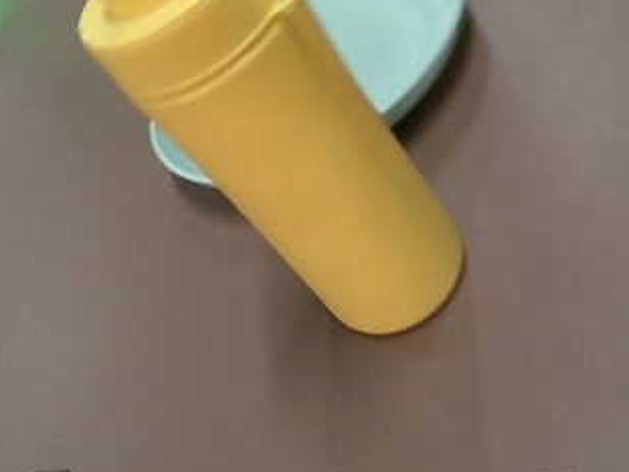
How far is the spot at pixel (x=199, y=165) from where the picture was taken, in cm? It's 25.6 cm away.
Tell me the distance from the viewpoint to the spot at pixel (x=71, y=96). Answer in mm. Close to 598 mm.
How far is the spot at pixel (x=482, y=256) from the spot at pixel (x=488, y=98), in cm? Estimated: 9.2 cm.
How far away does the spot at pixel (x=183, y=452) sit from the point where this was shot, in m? Roughly 0.341 m from the viewpoint.
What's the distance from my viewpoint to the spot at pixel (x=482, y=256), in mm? It's roughly 320 mm from the lens.
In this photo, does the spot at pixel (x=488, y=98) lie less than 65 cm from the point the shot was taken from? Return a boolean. True
